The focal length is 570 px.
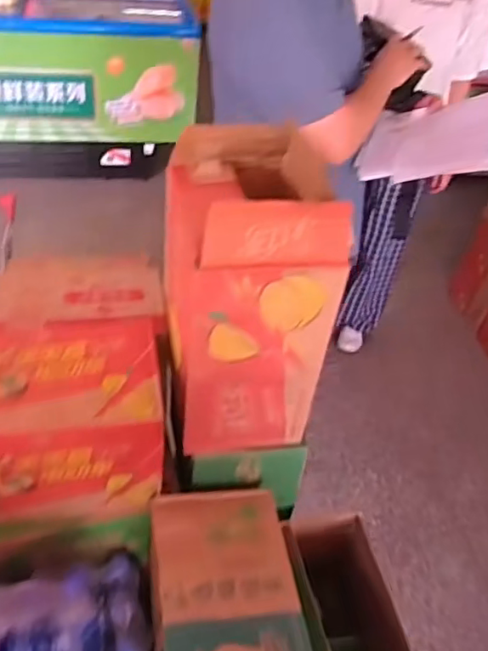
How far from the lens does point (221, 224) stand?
2.082ft

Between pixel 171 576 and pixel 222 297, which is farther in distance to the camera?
pixel 171 576

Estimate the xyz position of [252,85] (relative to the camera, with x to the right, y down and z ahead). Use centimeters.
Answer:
(1.3, -43.8, 104.7)

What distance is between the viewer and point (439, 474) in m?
2.133

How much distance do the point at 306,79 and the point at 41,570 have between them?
0.955 meters

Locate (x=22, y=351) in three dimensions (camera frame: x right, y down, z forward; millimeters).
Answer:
(-334, 39, 827)

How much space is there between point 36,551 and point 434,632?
4.136ft

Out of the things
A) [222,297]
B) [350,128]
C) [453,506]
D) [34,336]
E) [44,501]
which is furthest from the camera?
[453,506]

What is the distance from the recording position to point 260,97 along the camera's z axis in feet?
3.431

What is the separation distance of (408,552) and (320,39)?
149.9 centimetres

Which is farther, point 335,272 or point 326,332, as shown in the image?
point 326,332

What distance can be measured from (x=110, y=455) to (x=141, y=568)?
0.913 feet

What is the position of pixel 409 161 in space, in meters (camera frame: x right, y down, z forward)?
(0.344, -0.345, 1.233)

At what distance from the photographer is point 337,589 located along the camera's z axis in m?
1.093

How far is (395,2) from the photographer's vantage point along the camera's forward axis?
5.665 feet

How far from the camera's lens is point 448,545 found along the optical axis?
1997 millimetres

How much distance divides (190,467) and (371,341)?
1.880 meters

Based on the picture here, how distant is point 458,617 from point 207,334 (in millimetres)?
1446

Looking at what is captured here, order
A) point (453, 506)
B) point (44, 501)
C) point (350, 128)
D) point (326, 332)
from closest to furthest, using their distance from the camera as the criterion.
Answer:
point (326, 332) → point (44, 501) → point (350, 128) → point (453, 506)

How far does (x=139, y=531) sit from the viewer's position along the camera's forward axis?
96.0 cm

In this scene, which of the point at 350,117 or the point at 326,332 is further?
the point at 350,117

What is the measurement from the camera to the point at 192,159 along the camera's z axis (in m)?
0.872

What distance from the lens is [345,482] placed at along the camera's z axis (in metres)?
1.956
